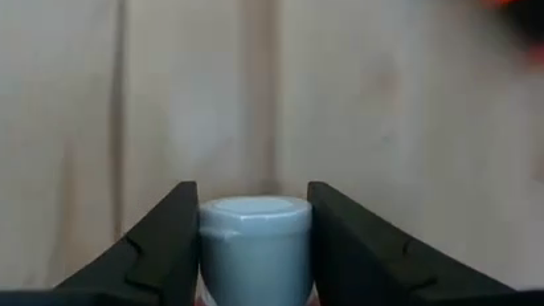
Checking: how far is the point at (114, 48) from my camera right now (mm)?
approximately 109 millimetres
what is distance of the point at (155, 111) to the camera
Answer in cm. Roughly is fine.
approximately 11 centimetres
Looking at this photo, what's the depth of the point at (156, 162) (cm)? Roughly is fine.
approximately 11 centimetres
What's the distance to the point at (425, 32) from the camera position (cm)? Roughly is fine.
approximately 14 centimetres
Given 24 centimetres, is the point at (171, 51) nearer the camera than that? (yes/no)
yes
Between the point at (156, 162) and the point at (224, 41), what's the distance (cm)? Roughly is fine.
approximately 4 centimetres
